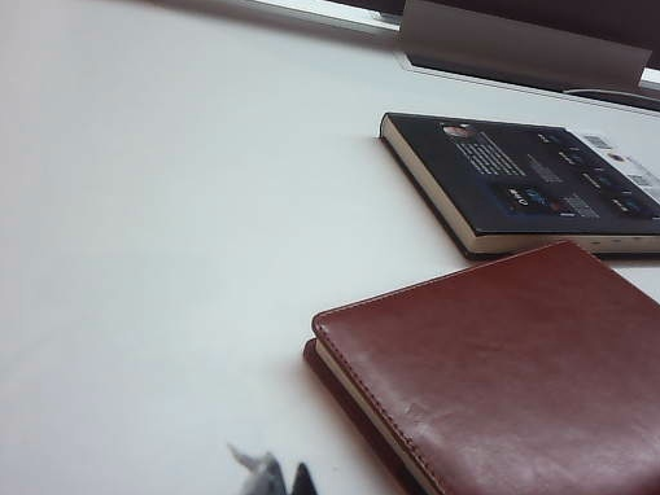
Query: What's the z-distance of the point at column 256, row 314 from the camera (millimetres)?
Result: roughly 309 millimetres
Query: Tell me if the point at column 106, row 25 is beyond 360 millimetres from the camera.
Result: yep
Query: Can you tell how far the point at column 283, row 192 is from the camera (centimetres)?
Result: roughly 41.2 centimetres
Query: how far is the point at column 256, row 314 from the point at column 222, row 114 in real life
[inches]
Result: roughly 9.3 inches
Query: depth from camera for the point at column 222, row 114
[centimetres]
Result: roughly 48.8 centimetres
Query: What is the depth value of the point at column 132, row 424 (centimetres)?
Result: roughly 24.3 centimetres
